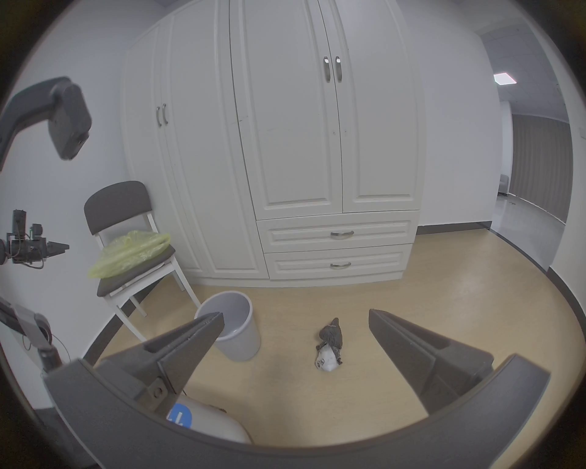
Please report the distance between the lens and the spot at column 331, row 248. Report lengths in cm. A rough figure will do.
77
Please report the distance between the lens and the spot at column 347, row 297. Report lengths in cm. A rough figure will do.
81
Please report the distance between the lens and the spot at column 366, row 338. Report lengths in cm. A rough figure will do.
58
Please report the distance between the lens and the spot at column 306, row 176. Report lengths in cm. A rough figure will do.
63
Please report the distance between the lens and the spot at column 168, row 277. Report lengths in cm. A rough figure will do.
110
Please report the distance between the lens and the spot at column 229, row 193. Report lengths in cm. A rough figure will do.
68
